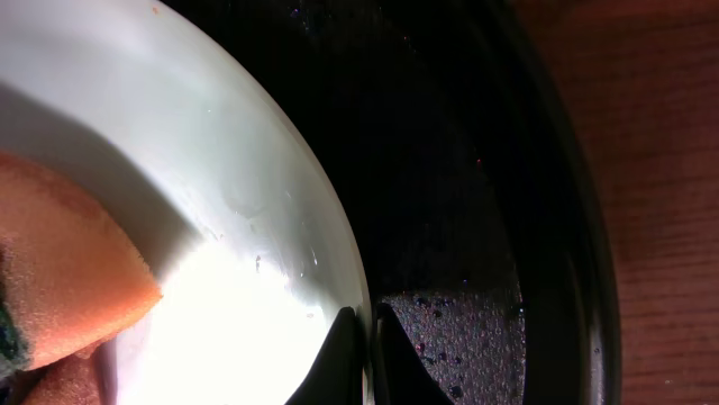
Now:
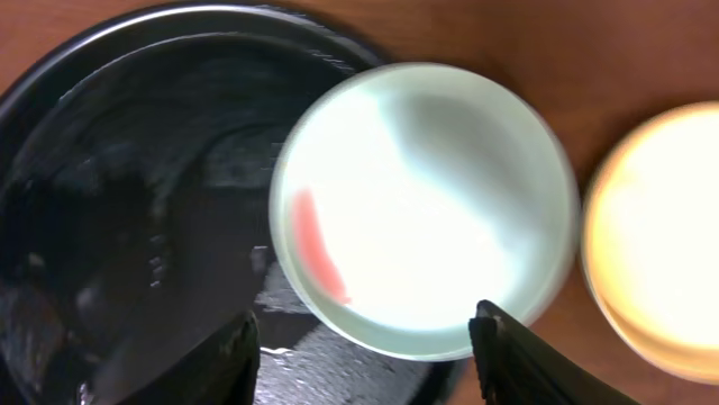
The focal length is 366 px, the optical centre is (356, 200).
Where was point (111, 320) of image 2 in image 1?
out of view
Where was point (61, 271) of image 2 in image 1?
out of view
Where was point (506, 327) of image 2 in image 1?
on the gripper
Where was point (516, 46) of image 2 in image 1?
out of view
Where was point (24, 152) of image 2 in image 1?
out of view
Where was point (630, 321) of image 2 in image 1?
out of view
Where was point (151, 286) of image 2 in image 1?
out of view
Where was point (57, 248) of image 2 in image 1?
out of view
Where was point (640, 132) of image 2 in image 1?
out of view
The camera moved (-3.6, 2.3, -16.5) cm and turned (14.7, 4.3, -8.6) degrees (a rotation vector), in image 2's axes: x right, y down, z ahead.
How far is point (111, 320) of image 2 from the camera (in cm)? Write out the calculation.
Same point in image 1: out of view, so can't triangulate
Estimated depth ~ 25.5 cm
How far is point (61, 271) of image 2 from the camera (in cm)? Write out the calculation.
Same point in image 1: out of view, so can't triangulate
Estimated depth ~ 25.5 cm
